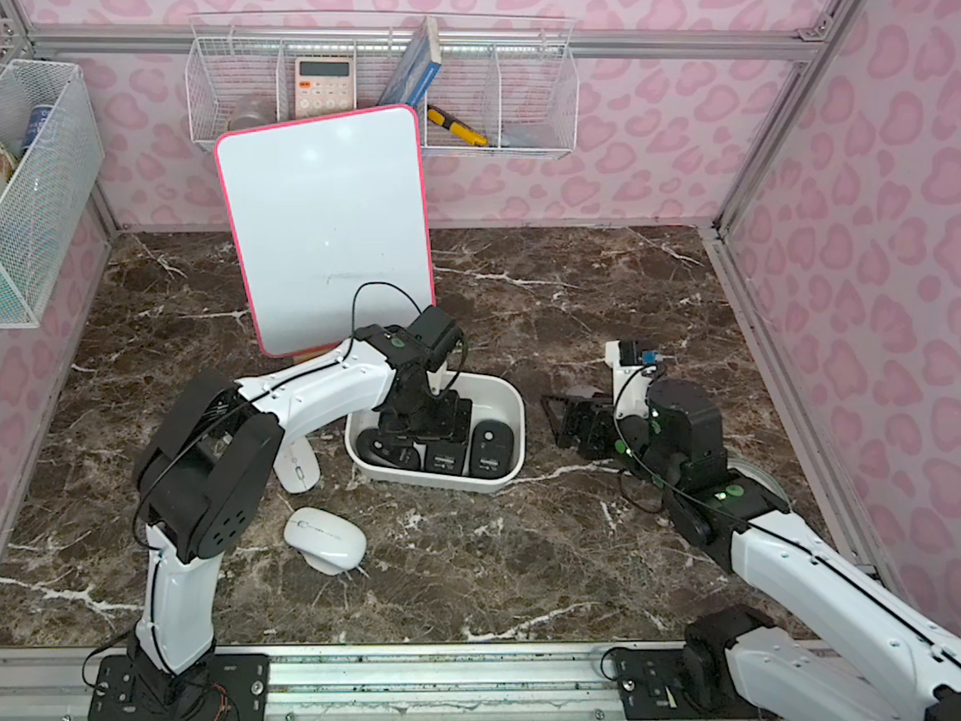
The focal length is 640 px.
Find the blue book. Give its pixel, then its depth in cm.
(415, 71), 89.2 cm
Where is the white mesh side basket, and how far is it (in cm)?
(7, 275), 74.7 cm
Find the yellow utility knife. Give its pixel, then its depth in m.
(460, 130), 1.001 m
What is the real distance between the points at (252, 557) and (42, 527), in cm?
29.5
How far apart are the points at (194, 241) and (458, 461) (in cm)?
64.8
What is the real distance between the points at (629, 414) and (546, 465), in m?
0.212
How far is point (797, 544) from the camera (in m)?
0.549
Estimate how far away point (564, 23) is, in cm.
97.1
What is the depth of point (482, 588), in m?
0.822
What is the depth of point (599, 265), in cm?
117.2
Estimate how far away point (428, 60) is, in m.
0.859
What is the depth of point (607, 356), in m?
0.772
